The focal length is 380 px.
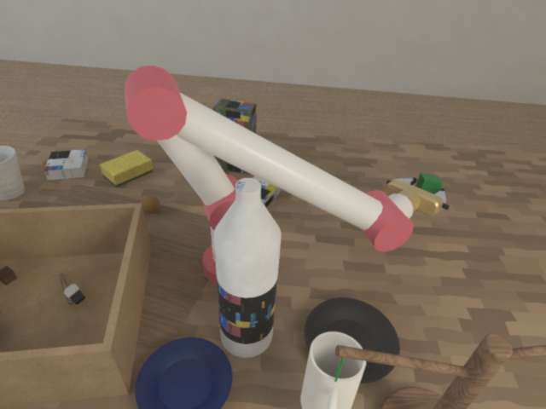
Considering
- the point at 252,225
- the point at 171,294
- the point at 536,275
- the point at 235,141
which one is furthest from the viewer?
the point at 536,275

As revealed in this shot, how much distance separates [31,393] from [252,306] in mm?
323

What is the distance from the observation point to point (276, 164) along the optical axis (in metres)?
0.541

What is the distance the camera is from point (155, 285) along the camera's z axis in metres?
0.710

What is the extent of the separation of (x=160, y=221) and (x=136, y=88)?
0.437 meters

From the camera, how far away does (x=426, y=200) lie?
0.710 meters

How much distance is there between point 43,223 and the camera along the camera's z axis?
2.279 feet

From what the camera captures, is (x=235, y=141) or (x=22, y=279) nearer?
(x=235, y=141)

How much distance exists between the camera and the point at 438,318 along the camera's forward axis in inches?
26.98

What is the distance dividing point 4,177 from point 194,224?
43.5cm

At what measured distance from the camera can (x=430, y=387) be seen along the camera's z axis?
1.920 ft

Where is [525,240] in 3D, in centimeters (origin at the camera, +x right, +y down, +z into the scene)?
(57.7, 8.3, 86.2)

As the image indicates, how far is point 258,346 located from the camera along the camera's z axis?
0.597 meters

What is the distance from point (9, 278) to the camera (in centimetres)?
69.0

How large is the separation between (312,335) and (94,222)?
0.449m

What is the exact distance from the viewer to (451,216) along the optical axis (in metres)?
0.916

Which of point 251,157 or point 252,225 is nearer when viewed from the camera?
point 252,225

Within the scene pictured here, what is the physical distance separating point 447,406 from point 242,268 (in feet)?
0.959

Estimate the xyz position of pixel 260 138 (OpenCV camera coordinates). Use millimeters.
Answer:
(-18, -95, 541)

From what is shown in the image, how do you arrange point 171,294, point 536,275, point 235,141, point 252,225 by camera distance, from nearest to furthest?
point 252,225, point 235,141, point 171,294, point 536,275

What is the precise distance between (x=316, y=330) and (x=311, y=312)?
0.101 ft

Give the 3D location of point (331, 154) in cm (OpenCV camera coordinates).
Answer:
(17.2, -14.7, 111.5)

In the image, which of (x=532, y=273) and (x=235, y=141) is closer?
(x=235, y=141)
